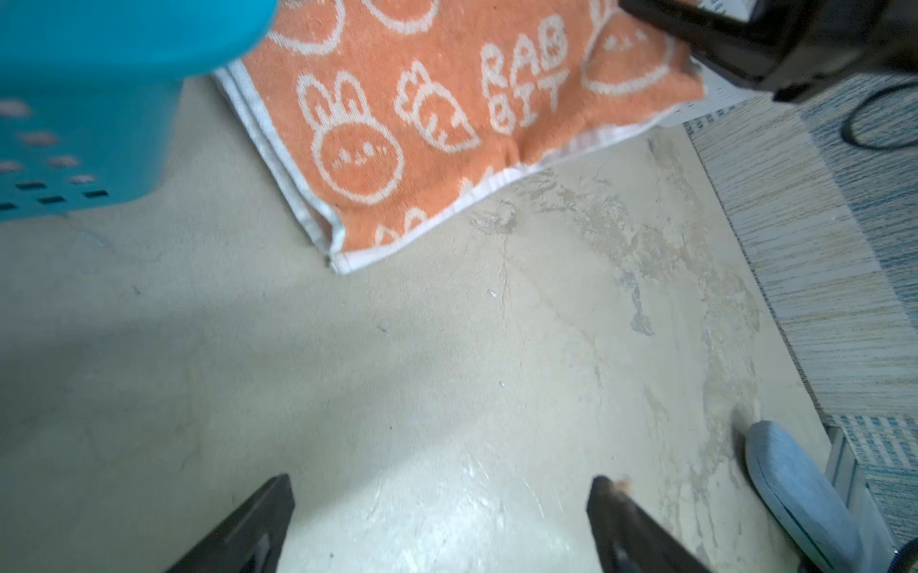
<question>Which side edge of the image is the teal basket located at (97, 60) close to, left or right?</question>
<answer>Left</answer>
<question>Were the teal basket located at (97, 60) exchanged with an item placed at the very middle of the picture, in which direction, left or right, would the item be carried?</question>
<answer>Left</answer>
